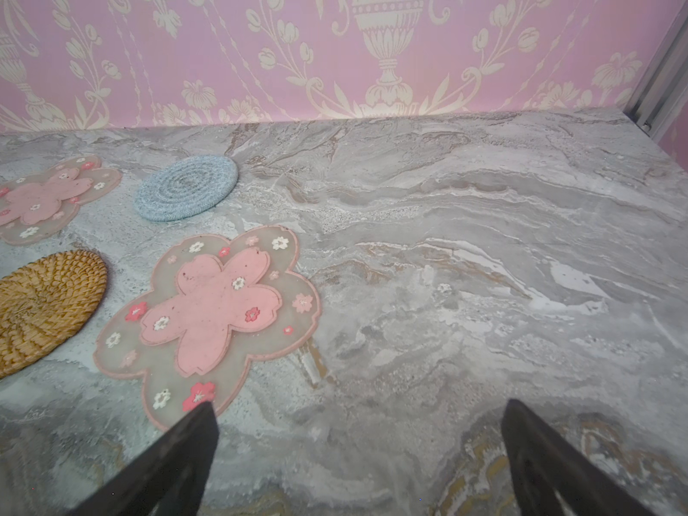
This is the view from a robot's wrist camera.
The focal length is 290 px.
Pixel x=459, y=490 lies at roughly 13.6 cm from the camera.
Of pixel x=609, y=394 and pixel x=43, y=297, the lower depth value goes to pixel x=609, y=394.
Comparing how far pixel x=121, y=159 and pixel x=33, y=460 are from the camera, the nearer is pixel x=33, y=460.
The segment joining pixel x=609, y=394 and pixel x=459, y=490 has a length of 9.6 cm.
The scene depth at pixel x=379, y=290 is 21.0 cm.
